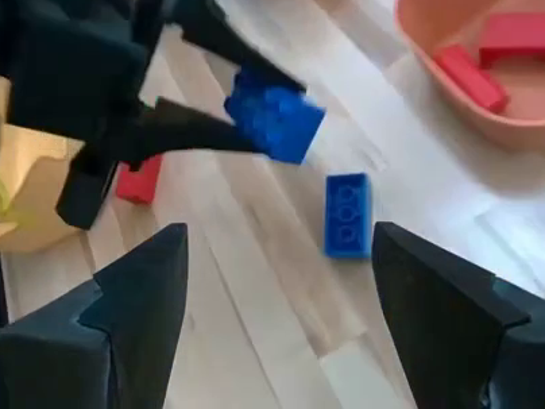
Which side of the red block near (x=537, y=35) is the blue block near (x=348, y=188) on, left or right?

left

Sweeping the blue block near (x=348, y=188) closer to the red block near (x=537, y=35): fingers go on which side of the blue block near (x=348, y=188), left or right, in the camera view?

left

